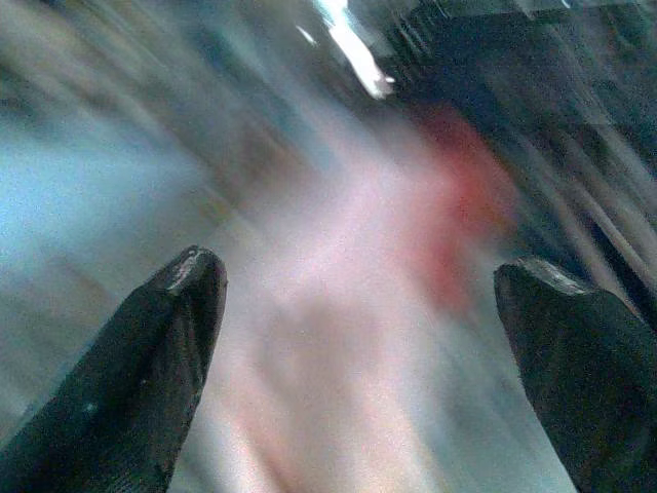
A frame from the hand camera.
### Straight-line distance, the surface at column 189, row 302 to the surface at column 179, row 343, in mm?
8 millimeters

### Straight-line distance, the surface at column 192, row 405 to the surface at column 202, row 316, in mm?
18 millimeters

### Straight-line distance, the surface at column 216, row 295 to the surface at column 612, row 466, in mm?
78 millimeters

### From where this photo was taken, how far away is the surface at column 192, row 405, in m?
0.085 meters

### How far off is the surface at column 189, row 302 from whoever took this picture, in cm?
7.6 centimeters

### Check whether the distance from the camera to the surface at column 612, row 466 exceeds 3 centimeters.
yes

